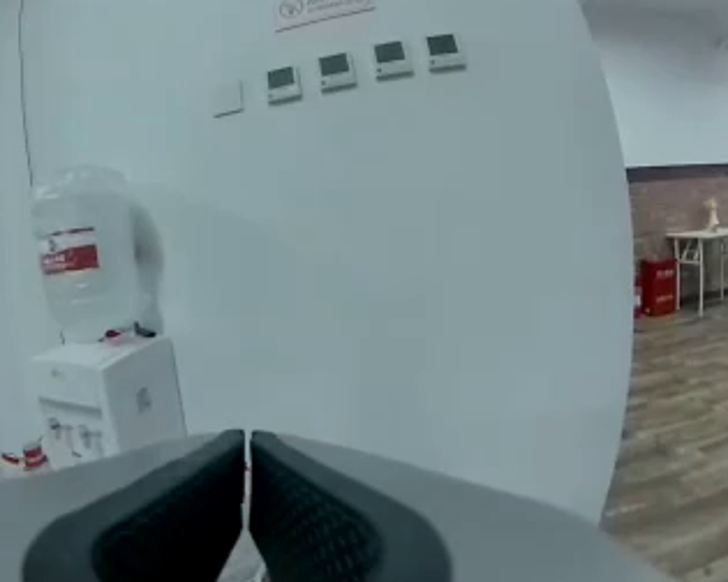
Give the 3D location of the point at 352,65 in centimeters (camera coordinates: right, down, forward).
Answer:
(0.0, -56.6, 80.3)

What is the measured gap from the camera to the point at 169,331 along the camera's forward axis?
900 millimetres

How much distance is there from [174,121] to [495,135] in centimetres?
85.4

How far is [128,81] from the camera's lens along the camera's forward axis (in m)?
0.796

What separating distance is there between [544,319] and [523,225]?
234 mm

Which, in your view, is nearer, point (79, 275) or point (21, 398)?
point (79, 275)

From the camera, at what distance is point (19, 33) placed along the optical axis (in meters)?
0.735

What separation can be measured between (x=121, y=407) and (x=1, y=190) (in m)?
1.053

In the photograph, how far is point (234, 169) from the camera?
2.750 feet

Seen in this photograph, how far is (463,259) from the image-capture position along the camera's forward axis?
2.847 feet

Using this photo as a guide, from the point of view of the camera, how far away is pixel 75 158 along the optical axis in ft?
2.705

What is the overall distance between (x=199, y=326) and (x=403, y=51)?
91.2 centimetres

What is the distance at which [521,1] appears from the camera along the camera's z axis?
781 mm

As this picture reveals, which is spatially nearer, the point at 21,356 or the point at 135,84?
the point at 135,84

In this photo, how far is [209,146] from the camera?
2.720 feet

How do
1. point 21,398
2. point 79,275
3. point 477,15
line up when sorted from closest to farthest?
point 79,275, point 477,15, point 21,398

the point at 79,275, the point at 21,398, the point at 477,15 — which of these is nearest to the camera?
the point at 79,275

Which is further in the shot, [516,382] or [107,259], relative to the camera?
[516,382]

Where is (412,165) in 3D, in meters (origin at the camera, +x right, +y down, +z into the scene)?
(0.125, -0.298, 0.839)

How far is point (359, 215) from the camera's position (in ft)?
2.804

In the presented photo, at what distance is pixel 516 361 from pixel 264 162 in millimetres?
808

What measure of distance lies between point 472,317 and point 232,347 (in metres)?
0.622

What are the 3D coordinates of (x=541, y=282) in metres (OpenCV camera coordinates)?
(0.437, -0.015, 0.874)
